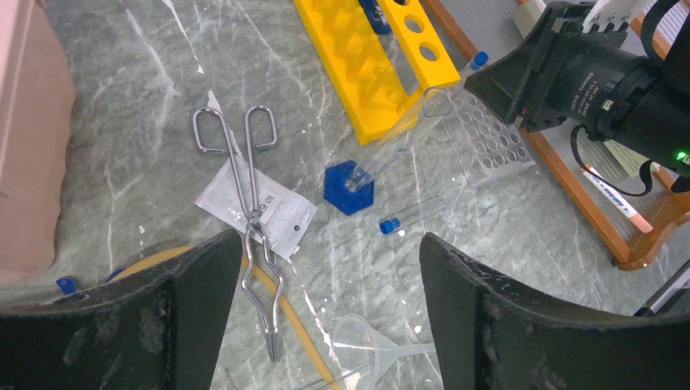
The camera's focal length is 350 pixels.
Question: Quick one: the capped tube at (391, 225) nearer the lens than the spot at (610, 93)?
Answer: No

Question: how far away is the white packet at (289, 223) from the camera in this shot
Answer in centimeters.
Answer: 32.5 cm

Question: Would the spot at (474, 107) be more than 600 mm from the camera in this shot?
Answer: No

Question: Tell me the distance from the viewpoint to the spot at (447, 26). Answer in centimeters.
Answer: 44.3 cm

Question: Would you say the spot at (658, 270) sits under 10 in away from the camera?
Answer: No

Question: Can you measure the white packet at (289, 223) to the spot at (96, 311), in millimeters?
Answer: 261 mm

